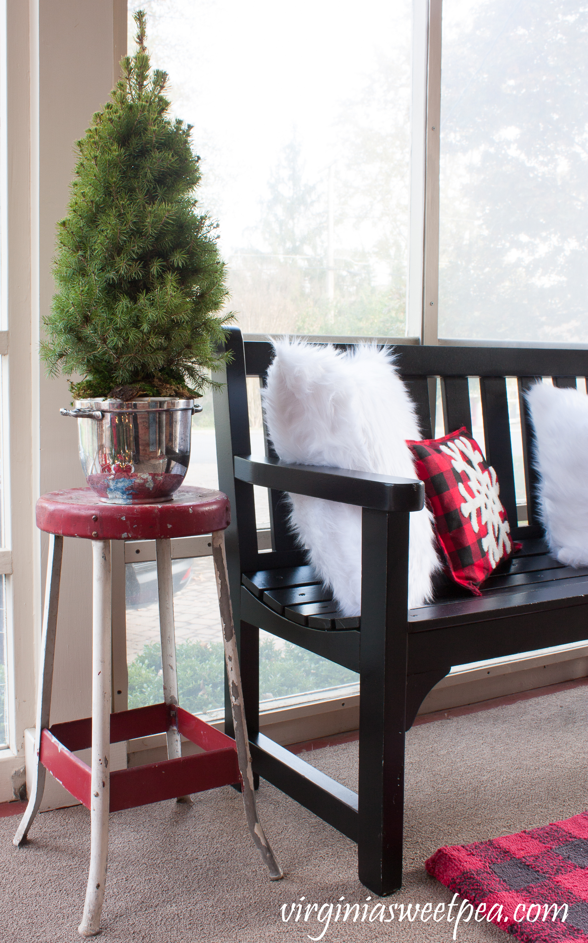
Input: Can you tell how much farther the camera is from the red buffalo plaid pillow at (x=463, y=505) than from the white stool leg at (x=98, y=736)? Say it as you would aloud.
Output: thirty-six centimetres
Input: Determine the distance from the red buffalo plaid pillow at (x=463, y=505) to the point at (x=314, y=77). Say it as you would aloud.
Output: ninety-four centimetres
Input: The point at (x=374, y=273) is how far from the camera? Say it as you would aloud.
Output: two hundred twenty-two centimetres
Input: i need the depth for the white faux fur pillow at (x=344, y=439)
Say it as you would aloud.
Output: one hundred sixty-nine centimetres
Input: Range to the tarnished silver bucket at (x=133, y=446)? Say it as you would aloud.
Output: one hundred fifty-one centimetres
Input: Along the viewing direction, how far away is the point at (x=314, y=77)? Say it as you would aloud.
Output: two hundred twelve centimetres
